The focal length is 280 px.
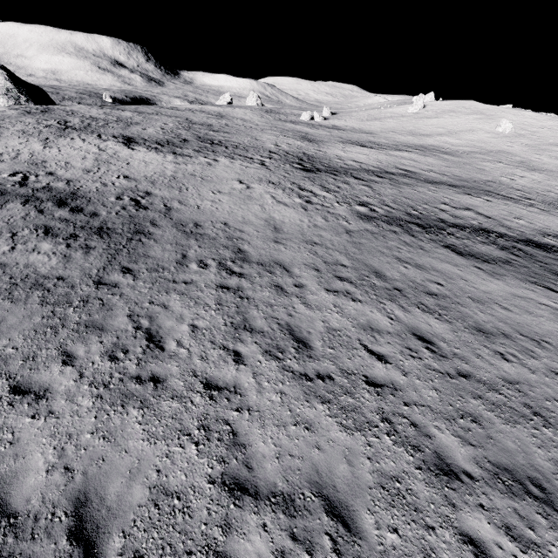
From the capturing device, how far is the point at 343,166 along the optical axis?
3225 centimetres

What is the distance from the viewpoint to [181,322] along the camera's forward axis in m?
8.40

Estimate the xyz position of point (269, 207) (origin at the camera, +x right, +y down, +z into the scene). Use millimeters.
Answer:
(-579, -4497, 17656)

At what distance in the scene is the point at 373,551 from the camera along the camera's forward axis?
455cm

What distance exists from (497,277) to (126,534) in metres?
16.0

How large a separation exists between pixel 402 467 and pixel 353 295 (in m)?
5.91

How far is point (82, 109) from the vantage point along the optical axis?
1837 inches

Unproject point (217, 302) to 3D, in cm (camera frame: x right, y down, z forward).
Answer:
(-206, 78, 937)

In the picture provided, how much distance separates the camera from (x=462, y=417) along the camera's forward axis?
6.79 m

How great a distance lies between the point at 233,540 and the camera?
4.47 meters

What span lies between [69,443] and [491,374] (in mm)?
10509

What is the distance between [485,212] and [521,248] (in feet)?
23.2

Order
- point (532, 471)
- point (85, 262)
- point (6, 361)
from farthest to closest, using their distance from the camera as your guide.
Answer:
1. point (85, 262)
2. point (6, 361)
3. point (532, 471)

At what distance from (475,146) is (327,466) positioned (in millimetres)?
66141

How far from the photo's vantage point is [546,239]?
18.6m

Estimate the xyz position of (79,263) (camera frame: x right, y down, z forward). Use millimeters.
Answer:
(-7364, -564, 10312)

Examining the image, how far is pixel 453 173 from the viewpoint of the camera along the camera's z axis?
115 ft

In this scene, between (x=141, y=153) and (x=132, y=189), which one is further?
(x=141, y=153)

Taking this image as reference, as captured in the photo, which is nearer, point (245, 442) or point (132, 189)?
point (245, 442)

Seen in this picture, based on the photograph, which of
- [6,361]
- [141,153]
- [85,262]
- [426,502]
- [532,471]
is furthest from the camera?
[141,153]

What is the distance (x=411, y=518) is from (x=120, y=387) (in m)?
6.44

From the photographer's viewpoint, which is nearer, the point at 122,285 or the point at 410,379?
the point at 410,379

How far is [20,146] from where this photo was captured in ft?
75.9
